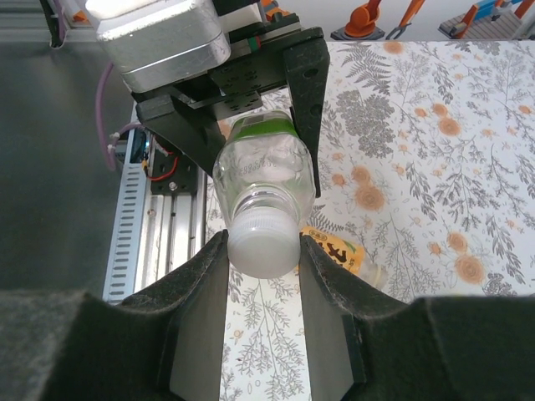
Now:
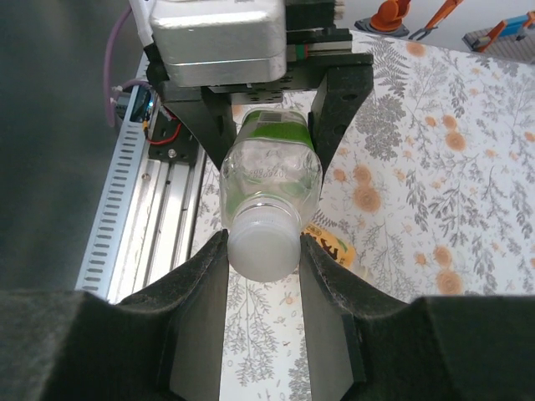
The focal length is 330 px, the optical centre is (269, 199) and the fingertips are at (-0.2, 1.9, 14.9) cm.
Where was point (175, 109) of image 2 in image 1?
[156, 128]
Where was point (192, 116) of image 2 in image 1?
[174, 132]
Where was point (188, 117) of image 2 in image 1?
[171, 134]
